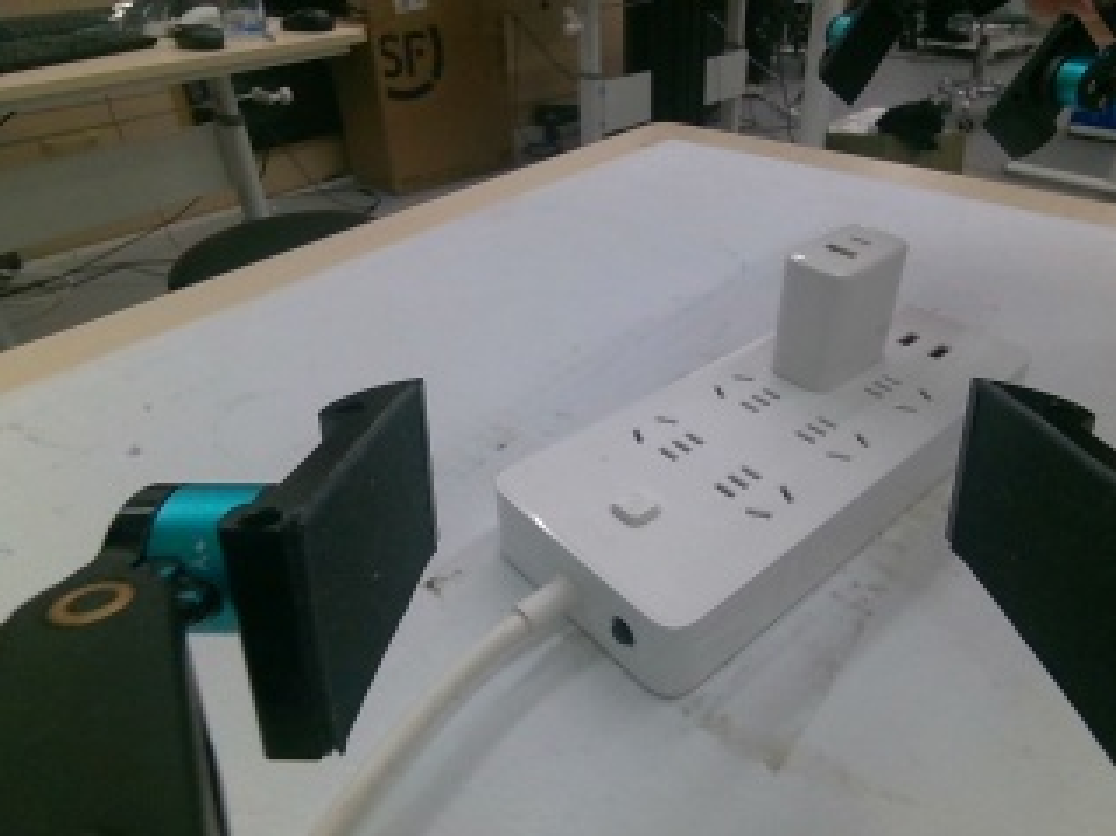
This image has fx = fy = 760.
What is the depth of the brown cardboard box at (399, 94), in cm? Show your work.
Physical span ≈ 57.0 cm
Endpoints: (339, 99), (503, 88)
Span in the image = √((503 − 339)² + (99 − 88)²) = 164 px
Depth = focal length × physical span ÷ span in the image = 760 × 57.0 ÷ 164 = 264.1 cm
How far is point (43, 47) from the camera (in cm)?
119.4
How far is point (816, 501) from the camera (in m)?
0.237
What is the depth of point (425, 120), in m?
2.549
